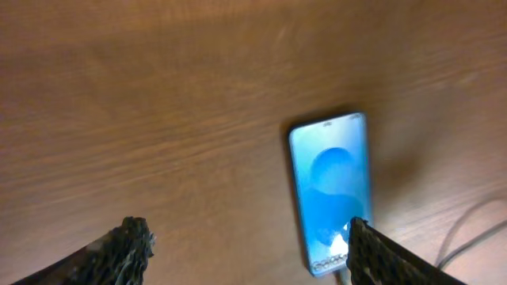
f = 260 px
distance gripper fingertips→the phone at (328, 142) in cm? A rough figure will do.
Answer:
16 centimeters.
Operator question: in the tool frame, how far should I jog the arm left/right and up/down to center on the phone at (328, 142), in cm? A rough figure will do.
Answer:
Right by 7 centimeters / down by 3 centimeters.
